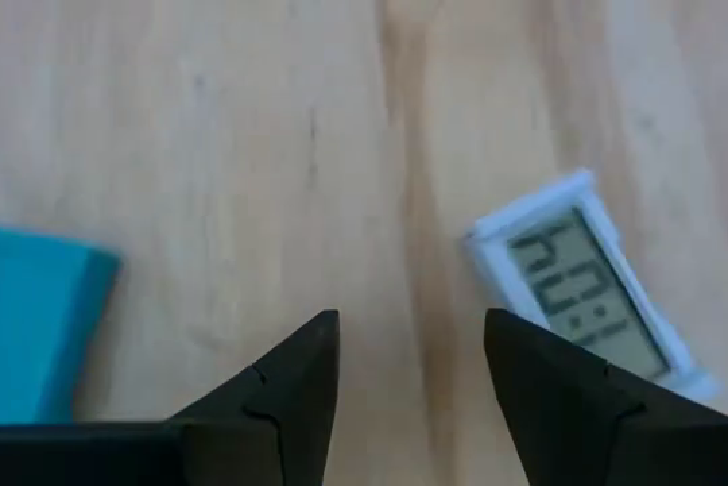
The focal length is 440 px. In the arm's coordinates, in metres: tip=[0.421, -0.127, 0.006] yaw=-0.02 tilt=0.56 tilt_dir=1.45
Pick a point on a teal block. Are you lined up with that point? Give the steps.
Teal block: pixel (10, 324)
Going straight down, the gripper lands at: (405, 325)
Error right in the image ≈ -0.093 m
Error up in the image ≈ -0.001 m
Image right, in the arm's axes = (cos(yaw), sin(yaw)) = (cos(-0.02), sin(-0.02)) = (1.000, -0.020)
Image up, in the arm's axes = (-sin(yaw), cos(yaw)) = (0.020, 1.000)
Move = error right × image right + error up × image up = -0.093 × (1.000, -0.020) + (-0.001) × (0.020, 1.000) = (-0.093, 0.001) m
New position = tip + move = (0.421, -0.127) + (-0.093, 0.001) = (0.328, -0.126) m
Length of the move = √((-0.093)² + 0.001²) = 0.093 m
Lined up (within 0.02 m)? 0.093 ≥ 0.02, so no
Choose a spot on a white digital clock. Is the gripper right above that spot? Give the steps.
White digital clock: pixel (587, 292)
Going straight down, the gripper lands at: (405, 325)
Error right in the image ≈ 0.046 m
Error up in the image ≈ 0.007 m
Image right, in the arm's axes = (cos(yaw), sin(yaw)) = (cos(-0.02), sin(-0.02)) = (1.000, -0.020)
Image up, in the arm's axes = (-sin(yaw), cos(yaw)) = (0.020, 1.000)
Move = error right × image right + error up × image up = 0.046 × (1.000, -0.020) + 0.007 × (0.020, 1.000) = (0.046, 0.006) m
New position = tip + move = (0.421, -0.127) + (0.046, 0.006) = (0.467, -0.121) m
Length of the move = √(0.046² + 0.006²) = 0.046 m
Lined up (within 0.02 m)? 0.046 ≥ 0.02, so no
